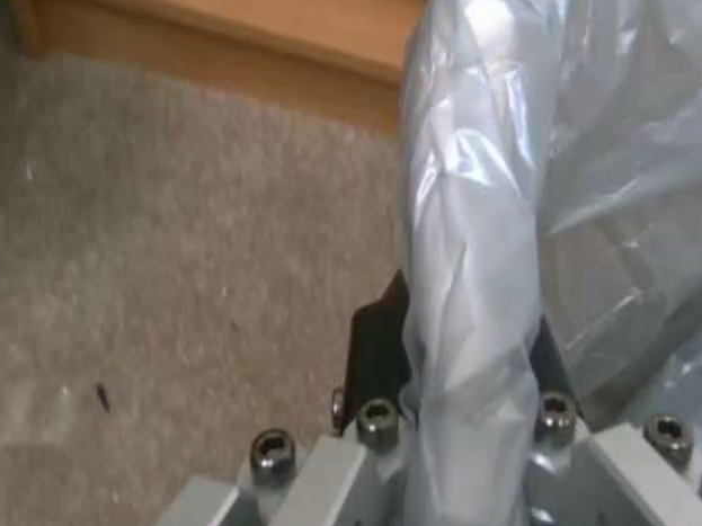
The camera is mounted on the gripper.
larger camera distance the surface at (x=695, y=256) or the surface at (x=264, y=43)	The surface at (x=264, y=43).
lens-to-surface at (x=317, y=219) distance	0.456 m.
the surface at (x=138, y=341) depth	0.387 m.
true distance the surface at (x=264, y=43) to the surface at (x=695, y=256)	0.355 m.
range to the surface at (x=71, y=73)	0.468 m.
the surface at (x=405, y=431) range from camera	0.107 m.
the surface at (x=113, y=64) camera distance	0.480 m.
